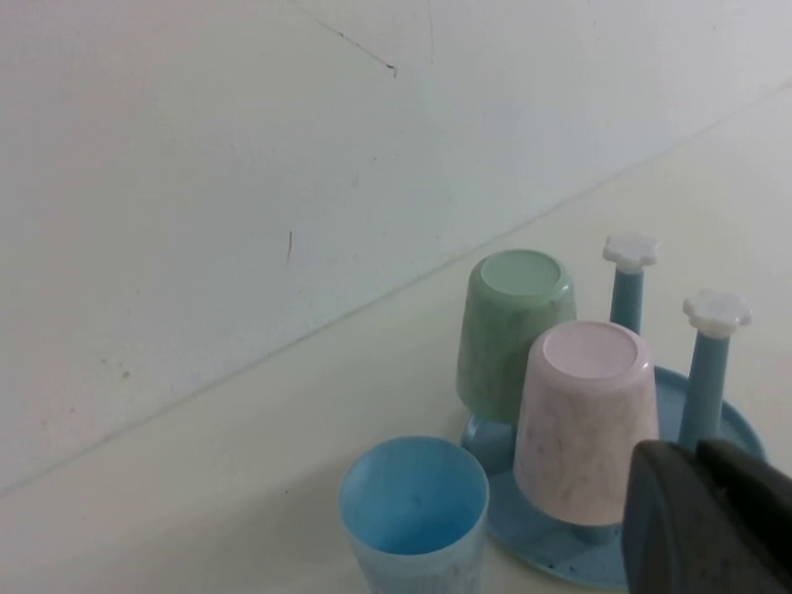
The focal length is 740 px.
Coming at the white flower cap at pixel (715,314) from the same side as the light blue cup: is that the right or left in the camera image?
left
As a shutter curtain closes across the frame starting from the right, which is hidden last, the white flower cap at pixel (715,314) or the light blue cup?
the light blue cup
